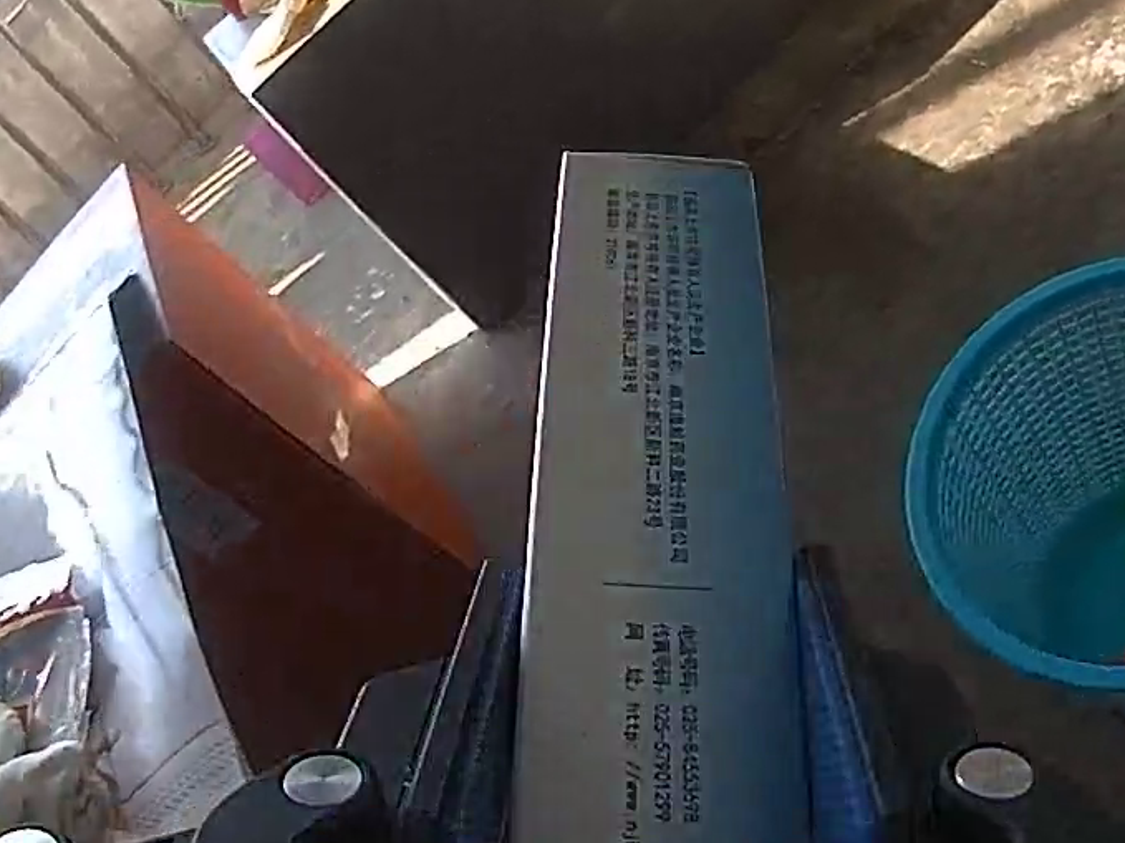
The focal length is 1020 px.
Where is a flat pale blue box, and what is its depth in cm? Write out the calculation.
Location: (653, 572)
Edge pixels: (522, 623), (797, 623)
Apparent size = 797 - 522 = 275 px
Actual size ≈ 2.8 cm
Distance = focal length × actual size / apparent size = 1020 × 2.8 / 275 = 10.4 cm
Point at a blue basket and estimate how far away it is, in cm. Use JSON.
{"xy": [993, 406], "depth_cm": 58.3}
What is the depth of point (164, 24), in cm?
200.7
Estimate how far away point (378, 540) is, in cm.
77.9
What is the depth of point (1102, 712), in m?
0.60
